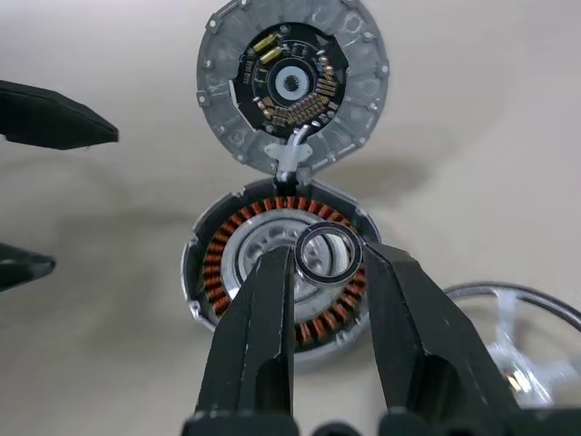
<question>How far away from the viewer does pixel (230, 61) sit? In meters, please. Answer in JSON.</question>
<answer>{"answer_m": 0.157}</answer>
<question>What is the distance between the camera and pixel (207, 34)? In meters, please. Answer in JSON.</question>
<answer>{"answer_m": 0.149}</answer>
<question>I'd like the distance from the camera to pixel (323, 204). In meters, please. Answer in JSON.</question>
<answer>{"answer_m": 0.173}</answer>
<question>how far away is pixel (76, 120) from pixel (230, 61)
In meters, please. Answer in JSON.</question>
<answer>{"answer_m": 0.078}</answer>
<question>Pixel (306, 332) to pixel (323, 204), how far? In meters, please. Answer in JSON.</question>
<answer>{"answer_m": 0.062}</answer>
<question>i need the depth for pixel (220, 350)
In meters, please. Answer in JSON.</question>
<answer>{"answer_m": 0.064}</answer>
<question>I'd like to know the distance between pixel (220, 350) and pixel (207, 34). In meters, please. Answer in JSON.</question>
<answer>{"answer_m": 0.135}</answer>
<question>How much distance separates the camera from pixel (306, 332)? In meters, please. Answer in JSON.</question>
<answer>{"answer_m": 0.143}</answer>
